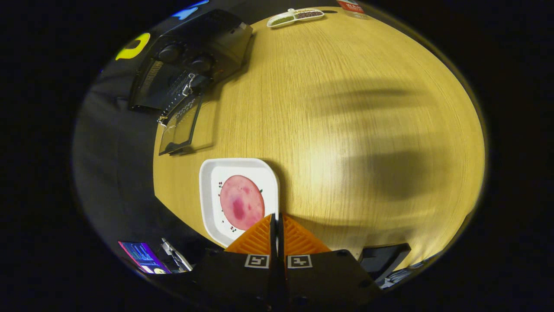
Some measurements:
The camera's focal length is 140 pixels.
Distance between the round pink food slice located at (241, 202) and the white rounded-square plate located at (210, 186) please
About 7.5 centimetres
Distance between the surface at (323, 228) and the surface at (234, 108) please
About 22.6 centimetres
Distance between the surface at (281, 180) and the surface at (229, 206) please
About 9.2 centimetres
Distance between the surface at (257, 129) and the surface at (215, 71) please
About 15.8 centimetres
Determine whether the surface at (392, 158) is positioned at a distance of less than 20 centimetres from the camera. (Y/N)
Y
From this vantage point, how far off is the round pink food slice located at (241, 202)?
About 17.2 centimetres
